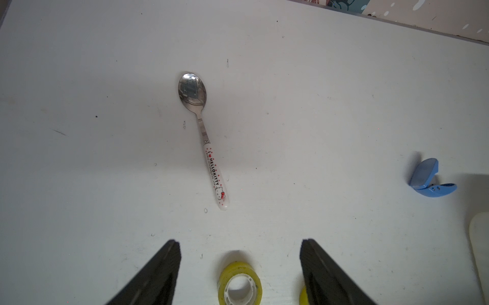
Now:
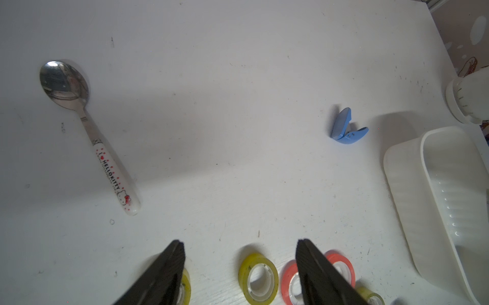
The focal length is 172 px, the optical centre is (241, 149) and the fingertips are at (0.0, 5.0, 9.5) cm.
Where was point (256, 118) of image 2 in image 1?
[334, 149]
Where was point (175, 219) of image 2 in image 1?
[253, 224]
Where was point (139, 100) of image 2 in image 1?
[240, 113]
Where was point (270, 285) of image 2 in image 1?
out of view
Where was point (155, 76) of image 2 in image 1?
[255, 96]
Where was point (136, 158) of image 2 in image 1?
[231, 161]
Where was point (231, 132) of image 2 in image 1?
[310, 157]
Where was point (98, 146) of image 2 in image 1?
[208, 145]
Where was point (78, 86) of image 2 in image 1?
[203, 96]
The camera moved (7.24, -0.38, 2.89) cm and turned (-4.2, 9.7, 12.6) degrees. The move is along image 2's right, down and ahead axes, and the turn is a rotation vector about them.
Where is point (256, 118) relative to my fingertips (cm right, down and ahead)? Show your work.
Same point in image 1: (334, 149)
Lens distortion: small
Corrected for the turn = (334, 149) rotated by (4.2, -9.7, -12.6) degrees = (297, 121)
Disparity in x = 297 − 256 = 41 px
Pixels from centre = 297 − 241 = 56 px
Depth = (focal length × move right − pixels from centre × move ahead) / disparity = (172 × 7.24 − 56 × 2.89) / 41 = (1245.28 − 161.84) / 41 = 1083.44 / 41 = 26.4 cm
Right of the camera ≈ 2.2 cm
Down from the camera ≈ -4.4 cm
Offset = (right, down, depth) − fingertips = (2.2, -4.4, 26.4) − (0.0, 5.0, 9.5) = (2.2, -9.4, 16.9) cm
Between the fingers? no
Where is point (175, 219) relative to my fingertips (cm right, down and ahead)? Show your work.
Same point in image 1: (253, 224)
Lens distortion: small
Corrected for the turn = (253, 224) rotated by (4.2, -9.7, -12.6) degrees = (238, 208)
Disparity in x = 238 − 175 = 63 px
Pixels from centre = 238 − 241 = -3 px
Depth = (focal length × move right − pixels from centre × move ahead) / disparity = (172 × 7.24 − (-3) × 2.89) / 63 = (1245.28 − (-8.67)) / 63 = 1253.95 / 63 = 19.9 cm
Right of the camera ≈ -7.6 cm
Down from the camera ≈ 7.7 cm
Offset = (right, down, depth) − fingertips = (-7.6, 7.7, 19.9) − (0.0, 5.0, 9.5) = (-7.6, 2.7, 10.4) cm
Between the fingers? no
